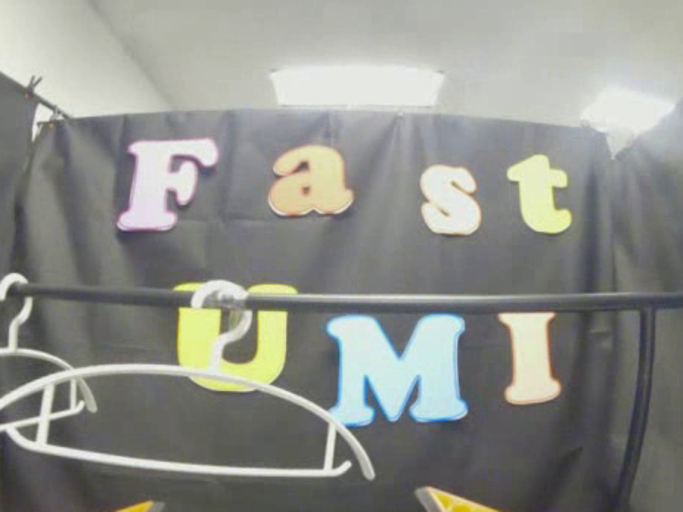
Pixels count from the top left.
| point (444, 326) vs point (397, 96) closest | point (444, 326) |
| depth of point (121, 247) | 1.2 m |
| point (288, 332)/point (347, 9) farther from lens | point (347, 9) |
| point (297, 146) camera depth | 1.4 m |
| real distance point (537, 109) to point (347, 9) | 1.7 m |
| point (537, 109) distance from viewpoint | 3.2 m |
